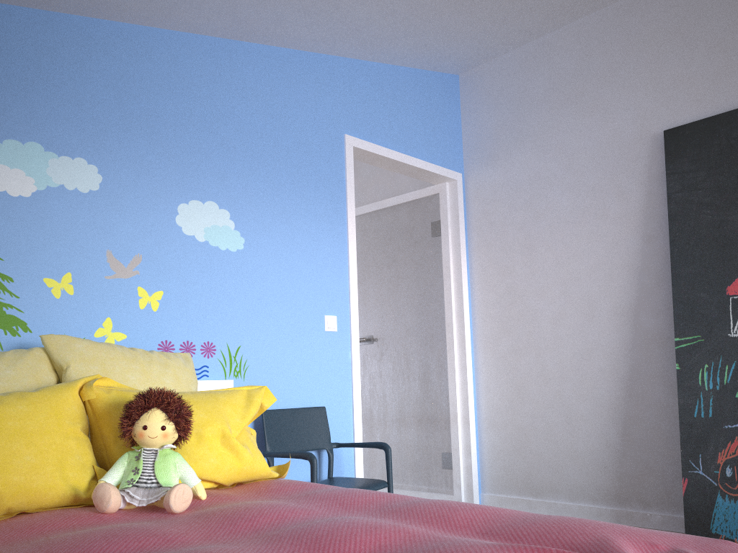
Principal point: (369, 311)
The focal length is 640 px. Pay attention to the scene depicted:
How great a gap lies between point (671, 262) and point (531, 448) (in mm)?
1318

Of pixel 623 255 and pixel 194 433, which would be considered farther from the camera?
pixel 623 255

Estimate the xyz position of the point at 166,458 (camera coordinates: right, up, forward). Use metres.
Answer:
(-0.54, -0.39, 1.70)

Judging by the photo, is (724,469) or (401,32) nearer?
(724,469)

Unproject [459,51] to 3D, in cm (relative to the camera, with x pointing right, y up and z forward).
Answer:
(54, 156, 383)

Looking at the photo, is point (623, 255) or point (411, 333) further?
point (411, 333)

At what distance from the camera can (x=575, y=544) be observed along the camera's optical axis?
1161 millimetres

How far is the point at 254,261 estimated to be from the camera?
2.97m

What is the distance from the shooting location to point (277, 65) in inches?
126

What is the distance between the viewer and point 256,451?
6.67ft

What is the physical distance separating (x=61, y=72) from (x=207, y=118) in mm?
627

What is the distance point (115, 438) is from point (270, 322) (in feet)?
4.11

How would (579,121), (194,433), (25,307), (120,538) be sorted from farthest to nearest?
(579,121) > (25,307) > (194,433) > (120,538)

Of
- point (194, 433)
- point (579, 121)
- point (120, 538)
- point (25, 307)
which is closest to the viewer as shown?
point (120, 538)

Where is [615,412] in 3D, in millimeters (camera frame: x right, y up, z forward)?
(1311, -536, 3399)

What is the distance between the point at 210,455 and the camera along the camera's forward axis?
1.88 m

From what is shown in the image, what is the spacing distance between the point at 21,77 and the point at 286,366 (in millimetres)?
1585

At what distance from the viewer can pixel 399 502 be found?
5.30ft

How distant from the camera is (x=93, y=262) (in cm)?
244

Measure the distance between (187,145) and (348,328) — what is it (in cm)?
120

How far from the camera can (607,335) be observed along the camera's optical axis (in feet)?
11.3

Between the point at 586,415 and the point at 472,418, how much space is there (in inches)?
28.7

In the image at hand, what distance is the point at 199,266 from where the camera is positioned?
277 cm
